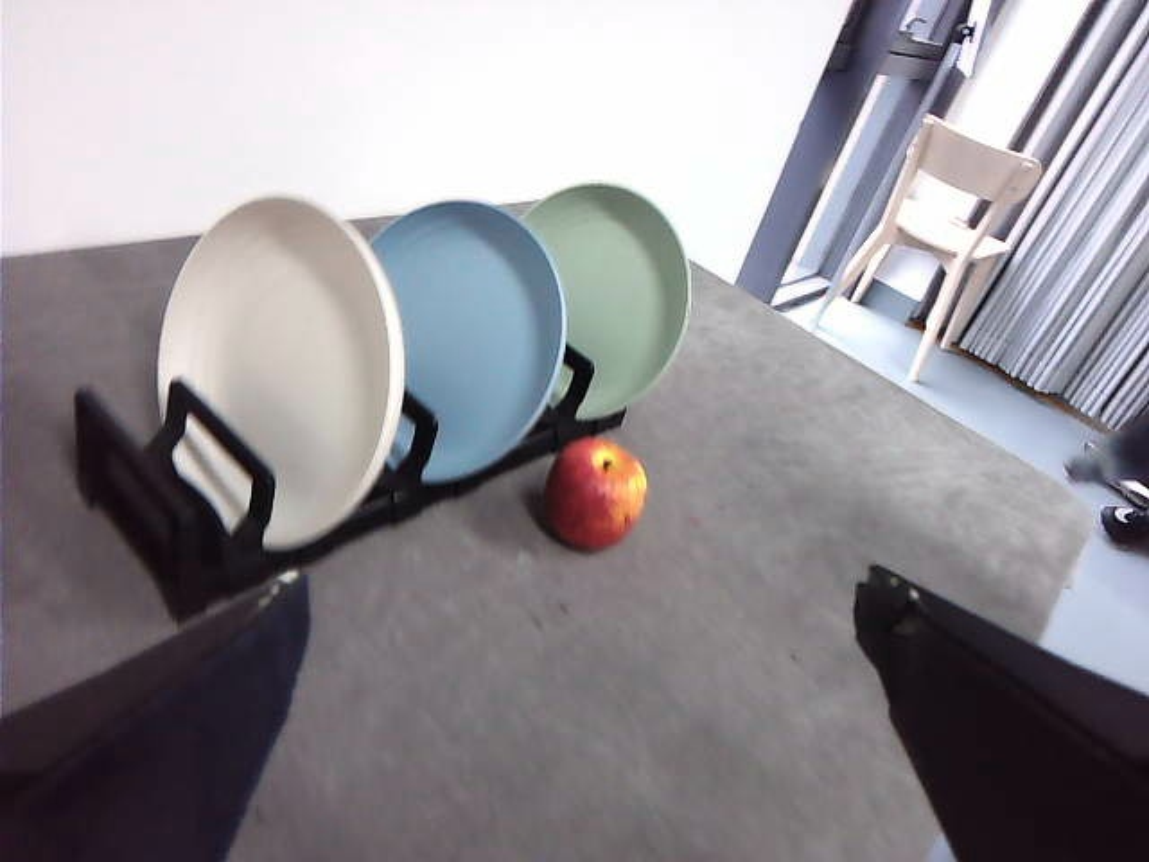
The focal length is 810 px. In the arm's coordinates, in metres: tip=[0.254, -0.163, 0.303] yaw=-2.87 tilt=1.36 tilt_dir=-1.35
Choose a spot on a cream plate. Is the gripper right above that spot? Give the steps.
Cream plate: pixel (279, 370)
Where the gripper would land: below the image
Offset right in the image ≈ -0.150 m
Offset up in the image ≈ 0.358 m
Image right, in the arm's axes = (cos(yaw), sin(yaw)) = (cos(-2.87), sin(-2.87)) = (-0.963, -0.268)
Image up, in the arm's axes = (-sin(yaw), cos(yaw)) = (0.268, -0.963)
Move = offset right × image right + offset up × image up = -0.150 × (-0.963, -0.268) + 0.358 × (0.268, -0.963) = (0.240, -0.305) m
New position = tip + move = (0.254, -0.163) + (0.240, -0.305) = (0.494, -0.468) m
Distance to move = √(0.240² + (-0.305)²) = 0.388 m
Lined up (within 0.02 m)? 0.388 ≥ 0.02, so no
